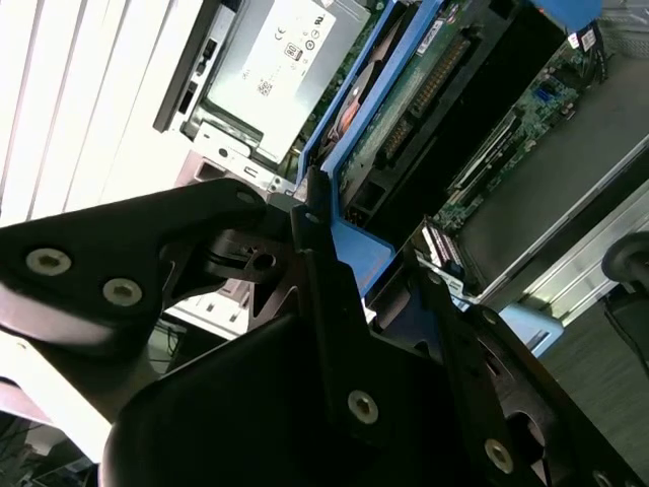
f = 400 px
<question>Seen from the camera, which is farther off, the spot at pixel <45, 334> or the disk near <406, 101>?</question>
<answer>The disk near <406, 101>.</answer>
<question>closer one? the spot at pixel <49, 186> / the spot at pixel <111, 216></question>
<answer>The spot at pixel <111, 216>.</answer>
